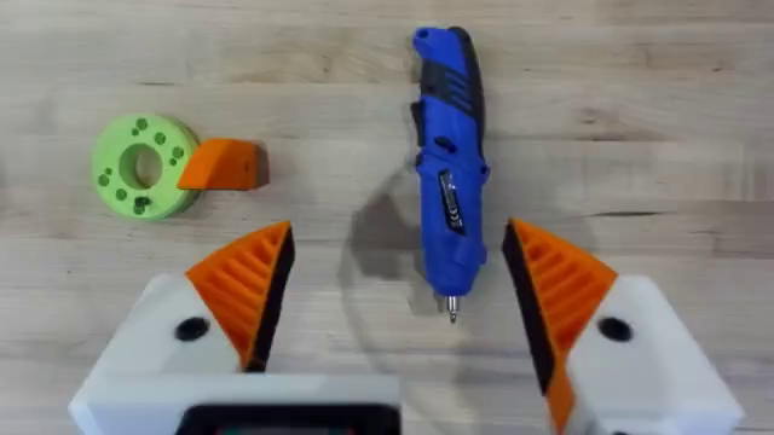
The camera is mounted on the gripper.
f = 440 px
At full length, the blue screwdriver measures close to 0.199 m.
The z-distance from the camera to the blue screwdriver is 0.324 m.
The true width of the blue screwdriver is 0.053 m.
